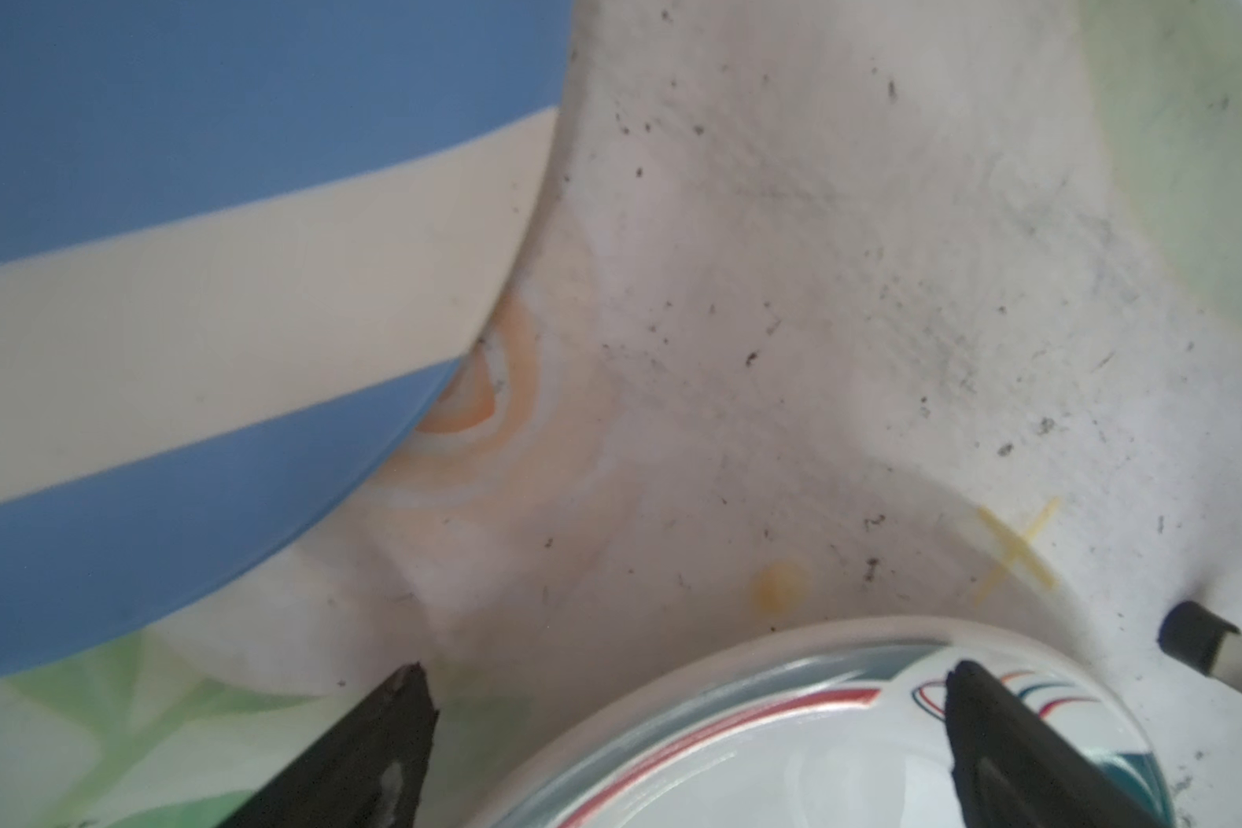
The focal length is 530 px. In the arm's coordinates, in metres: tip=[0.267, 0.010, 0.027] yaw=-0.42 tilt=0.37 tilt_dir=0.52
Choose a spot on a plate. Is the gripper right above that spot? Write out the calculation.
Plate: at (257, 129)
Going straight down, the gripper lands at: (668, 638)
Gap right in the picture: about -0.061 m
Gap up in the picture: about 0.089 m
Picture right, in the arm's axes = (cos(yaw), sin(yaw)) = (cos(-0.42), sin(-0.42)) = (0.913, -0.408)
Picture up, in the arm's axes = (-sin(yaw), cos(yaw)) = (0.408, 0.913)
Move = gap right * picture right + gap up * picture up = -0.061 * (0.913, -0.408) + 0.089 * (0.408, 0.913) = (-0.019, 0.106) m
Target = tip + move = (0.267, 0.010) + (-0.019, 0.106) = (0.248, 0.116) m
Distance to move = sqrt((-0.019)^2 + 0.106^2) = 0.108 m
Lined up (within 0.02 m)? 0.108 >= 0.02, so no
